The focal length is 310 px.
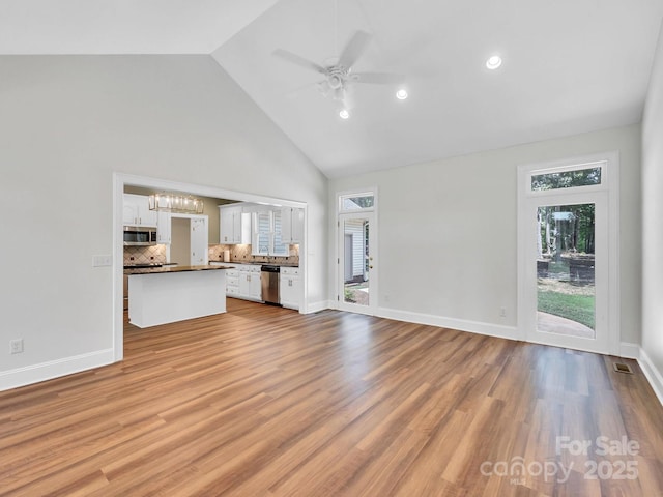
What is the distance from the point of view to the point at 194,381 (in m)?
3.07

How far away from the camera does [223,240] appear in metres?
8.97

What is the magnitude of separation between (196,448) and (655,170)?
15.0 feet

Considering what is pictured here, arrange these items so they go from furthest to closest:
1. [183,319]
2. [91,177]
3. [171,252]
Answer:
[171,252] > [183,319] > [91,177]

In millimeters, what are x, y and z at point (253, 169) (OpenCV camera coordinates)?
(-1304, -1322, 5129)

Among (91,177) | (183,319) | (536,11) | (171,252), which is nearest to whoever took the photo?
(536,11)

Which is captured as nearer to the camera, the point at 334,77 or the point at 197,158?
the point at 334,77

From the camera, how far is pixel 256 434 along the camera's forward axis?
7.23 feet

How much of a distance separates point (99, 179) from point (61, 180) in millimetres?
333

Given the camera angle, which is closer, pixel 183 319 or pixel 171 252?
pixel 183 319

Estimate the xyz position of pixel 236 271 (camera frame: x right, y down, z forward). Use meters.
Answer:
(-2.47, 0.61, 8.00)

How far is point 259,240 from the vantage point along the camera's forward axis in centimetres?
823

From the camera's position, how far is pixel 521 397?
2770 millimetres

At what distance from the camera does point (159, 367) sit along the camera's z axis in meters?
3.44

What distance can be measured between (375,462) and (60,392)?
2924mm

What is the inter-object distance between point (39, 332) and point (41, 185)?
4.86 ft

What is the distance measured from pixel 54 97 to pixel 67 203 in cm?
108

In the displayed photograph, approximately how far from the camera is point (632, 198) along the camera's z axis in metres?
3.65

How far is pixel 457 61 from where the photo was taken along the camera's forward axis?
3.51 metres

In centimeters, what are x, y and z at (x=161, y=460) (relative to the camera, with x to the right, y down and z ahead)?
(-107, 133, 193)

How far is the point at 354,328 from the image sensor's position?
5055 millimetres

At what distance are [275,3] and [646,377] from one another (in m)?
5.58

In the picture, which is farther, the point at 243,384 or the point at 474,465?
the point at 243,384
